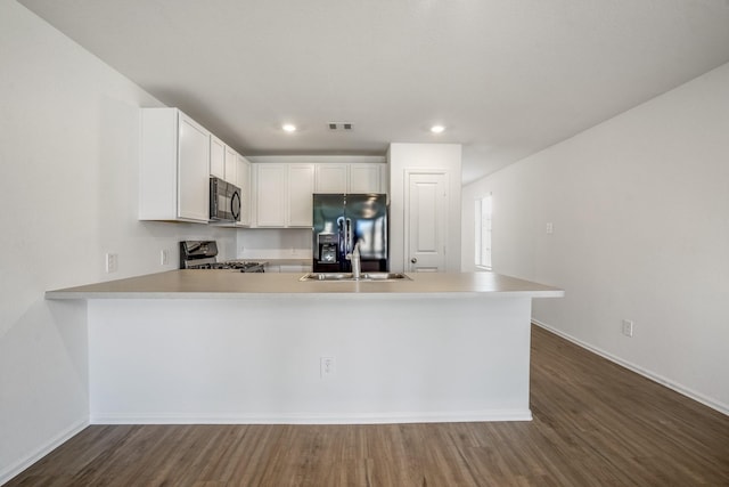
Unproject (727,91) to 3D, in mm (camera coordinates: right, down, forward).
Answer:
(2409, -1006, 2133)

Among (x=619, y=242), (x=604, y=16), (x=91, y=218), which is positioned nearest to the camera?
(x=604, y=16)

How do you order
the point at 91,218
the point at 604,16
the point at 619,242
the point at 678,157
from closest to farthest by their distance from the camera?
the point at 604,16, the point at 91,218, the point at 678,157, the point at 619,242

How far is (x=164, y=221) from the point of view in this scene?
8.87 feet

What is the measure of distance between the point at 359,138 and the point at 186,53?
1.97m

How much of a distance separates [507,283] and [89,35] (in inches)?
112

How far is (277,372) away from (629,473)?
1918mm

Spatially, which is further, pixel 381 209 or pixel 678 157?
pixel 381 209

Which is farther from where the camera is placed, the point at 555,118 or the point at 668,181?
the point at 555,118

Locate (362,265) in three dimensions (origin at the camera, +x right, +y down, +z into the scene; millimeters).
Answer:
(-20, 252, 3744)

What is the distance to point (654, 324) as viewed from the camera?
8.66 ft

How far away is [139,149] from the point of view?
7.76ft

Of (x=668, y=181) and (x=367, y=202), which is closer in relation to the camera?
(x=668, y=181)

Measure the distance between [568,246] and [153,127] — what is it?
4.22 meters

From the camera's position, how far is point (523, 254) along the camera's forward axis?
467 centimetres

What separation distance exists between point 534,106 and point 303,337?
2680 mm

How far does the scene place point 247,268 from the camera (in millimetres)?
3365

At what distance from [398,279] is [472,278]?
0.51 meters

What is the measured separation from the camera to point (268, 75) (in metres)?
2.29

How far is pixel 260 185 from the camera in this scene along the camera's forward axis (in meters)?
4.20

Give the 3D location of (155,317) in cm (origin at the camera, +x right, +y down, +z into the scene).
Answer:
(-129, 46, 199)

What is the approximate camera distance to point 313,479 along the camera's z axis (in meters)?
1.52

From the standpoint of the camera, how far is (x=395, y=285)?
193cm
